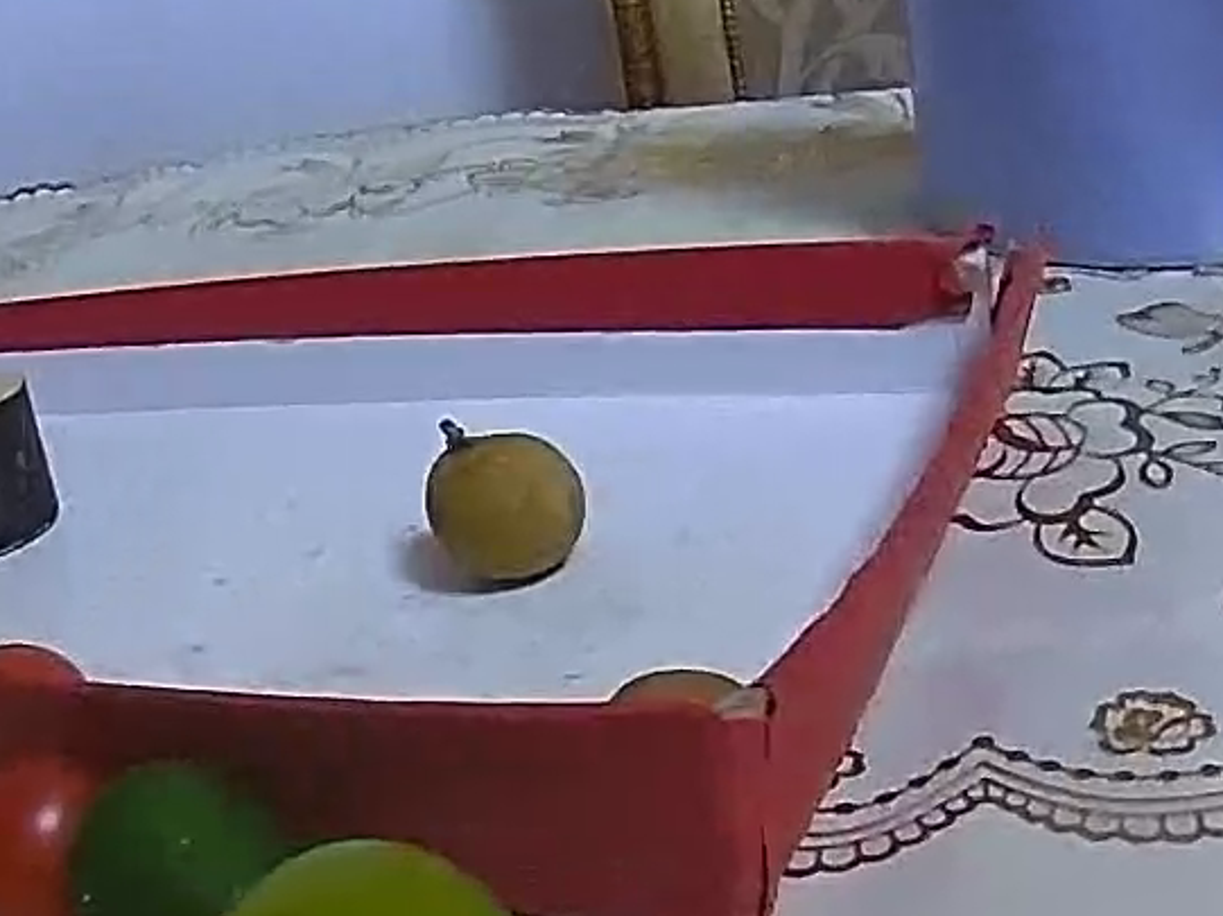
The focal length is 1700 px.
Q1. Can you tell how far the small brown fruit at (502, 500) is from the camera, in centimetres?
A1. 30.2

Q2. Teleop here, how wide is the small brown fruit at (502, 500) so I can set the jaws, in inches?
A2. 1.1

